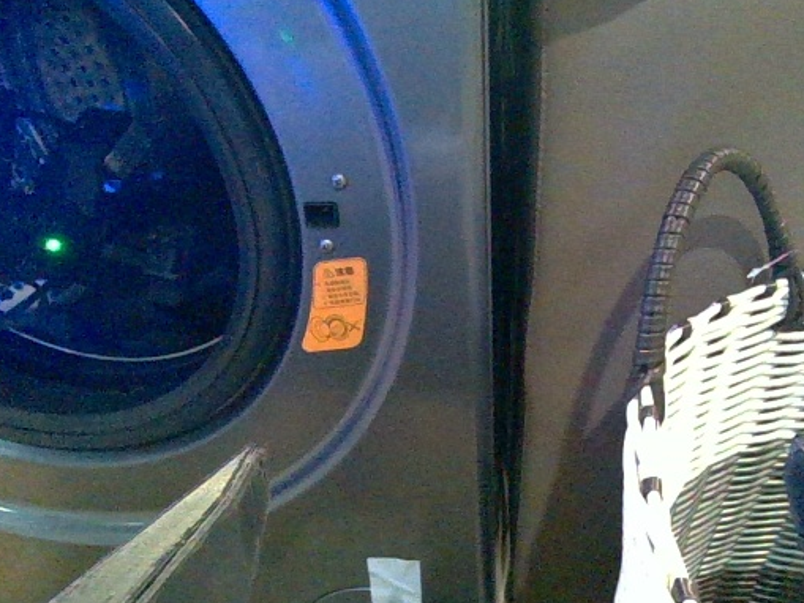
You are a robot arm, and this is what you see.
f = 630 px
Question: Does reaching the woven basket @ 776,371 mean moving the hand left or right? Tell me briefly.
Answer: Should be right.

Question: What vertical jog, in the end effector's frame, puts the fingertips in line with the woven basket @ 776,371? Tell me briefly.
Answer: Shift 136mm down.

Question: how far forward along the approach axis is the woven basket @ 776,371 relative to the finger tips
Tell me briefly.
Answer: Estimated 214mm.

